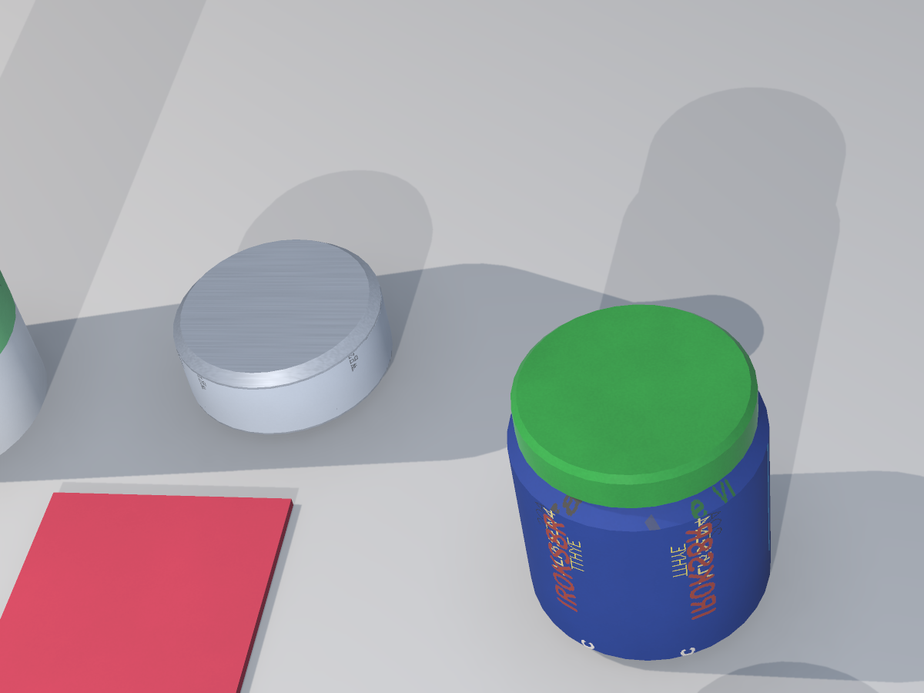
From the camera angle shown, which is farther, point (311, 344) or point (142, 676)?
point (311, 344)

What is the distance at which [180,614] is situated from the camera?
1.881 ft

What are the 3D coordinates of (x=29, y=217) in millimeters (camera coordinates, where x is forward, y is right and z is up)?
(759, -205, 61)

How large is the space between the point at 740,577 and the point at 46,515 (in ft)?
0.89

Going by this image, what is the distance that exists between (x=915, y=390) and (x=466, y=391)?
0.17 m

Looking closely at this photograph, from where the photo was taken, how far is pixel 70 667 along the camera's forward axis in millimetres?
564

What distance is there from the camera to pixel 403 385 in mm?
645

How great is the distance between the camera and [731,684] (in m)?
0.53

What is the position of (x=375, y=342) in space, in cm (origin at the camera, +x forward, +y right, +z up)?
(63.1, -3.4, 0.2)

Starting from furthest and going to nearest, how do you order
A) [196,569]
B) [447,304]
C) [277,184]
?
[277,184]
[447,304]
[196,569]

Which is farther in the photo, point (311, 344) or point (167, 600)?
point (311, 344)

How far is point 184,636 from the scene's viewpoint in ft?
1.86

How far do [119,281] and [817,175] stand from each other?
1.027 ft

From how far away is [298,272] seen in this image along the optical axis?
2.129 feet

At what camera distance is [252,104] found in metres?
0.80

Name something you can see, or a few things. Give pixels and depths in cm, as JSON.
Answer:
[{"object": "can", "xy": [283, 336], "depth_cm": 62.3}]

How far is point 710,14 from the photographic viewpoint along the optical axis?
0.80 m

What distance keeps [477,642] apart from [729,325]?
0.18m
